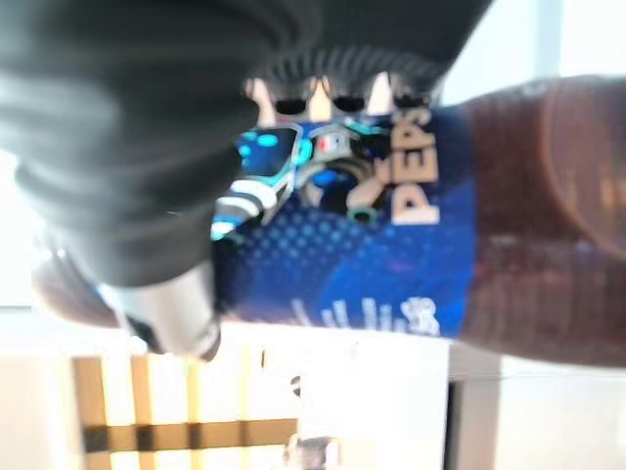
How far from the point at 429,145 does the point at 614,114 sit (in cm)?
3.6

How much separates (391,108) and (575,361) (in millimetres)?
92

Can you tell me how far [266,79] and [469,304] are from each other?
8.3cm

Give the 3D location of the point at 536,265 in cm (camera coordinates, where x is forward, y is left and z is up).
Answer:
(6.5, -5.0, -0.3)

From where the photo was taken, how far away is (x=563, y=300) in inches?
2.63

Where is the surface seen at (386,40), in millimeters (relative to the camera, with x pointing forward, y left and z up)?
(71, -20, 48)

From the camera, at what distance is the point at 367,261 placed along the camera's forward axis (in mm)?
77

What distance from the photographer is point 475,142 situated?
0.075 meters

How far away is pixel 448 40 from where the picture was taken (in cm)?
7.1

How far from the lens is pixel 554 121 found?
0.223 ft

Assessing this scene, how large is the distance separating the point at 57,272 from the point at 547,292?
12.5 cm

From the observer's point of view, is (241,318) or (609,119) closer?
(609,119)

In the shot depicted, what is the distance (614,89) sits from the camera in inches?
2.53

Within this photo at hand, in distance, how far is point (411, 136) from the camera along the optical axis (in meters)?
0.081

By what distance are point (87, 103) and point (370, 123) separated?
0.067 metres

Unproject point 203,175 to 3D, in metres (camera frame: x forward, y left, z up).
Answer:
(0.055, 0.017, 0.013)

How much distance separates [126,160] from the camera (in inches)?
1.85

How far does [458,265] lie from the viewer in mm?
70

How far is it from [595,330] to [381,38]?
0.273ft

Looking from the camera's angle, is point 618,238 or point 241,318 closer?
point 618,238
